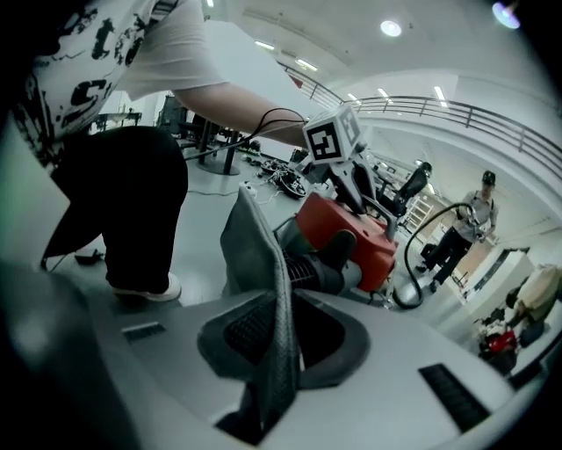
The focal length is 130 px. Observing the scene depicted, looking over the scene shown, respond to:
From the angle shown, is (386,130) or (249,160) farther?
(386,130)

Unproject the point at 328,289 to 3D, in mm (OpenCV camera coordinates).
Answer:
(50, 77, 141)

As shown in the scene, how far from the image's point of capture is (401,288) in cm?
82.8

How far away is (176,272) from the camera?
413mm

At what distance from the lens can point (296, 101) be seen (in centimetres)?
324.3

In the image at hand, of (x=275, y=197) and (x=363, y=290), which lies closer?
(x=363, y=290)

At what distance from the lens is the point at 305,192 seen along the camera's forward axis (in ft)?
5.23

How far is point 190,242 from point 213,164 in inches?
55.84

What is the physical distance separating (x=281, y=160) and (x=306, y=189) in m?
2.52

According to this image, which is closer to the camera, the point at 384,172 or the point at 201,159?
the point at 201,159

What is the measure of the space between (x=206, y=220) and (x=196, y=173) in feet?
2.73

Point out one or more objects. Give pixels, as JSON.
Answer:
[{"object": "ribbed black tube", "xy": [307, 268]}, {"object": "grey dust bag", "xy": [254, 264]}]

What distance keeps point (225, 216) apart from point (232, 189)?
459 millimetres

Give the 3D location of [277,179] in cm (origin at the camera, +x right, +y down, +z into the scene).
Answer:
(-11.1, -59.7, 175.9)

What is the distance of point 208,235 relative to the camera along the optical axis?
62.3 cm

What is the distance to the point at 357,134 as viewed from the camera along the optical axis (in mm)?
189

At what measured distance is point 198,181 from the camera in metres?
1.05

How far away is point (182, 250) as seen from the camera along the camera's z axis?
1.622ft
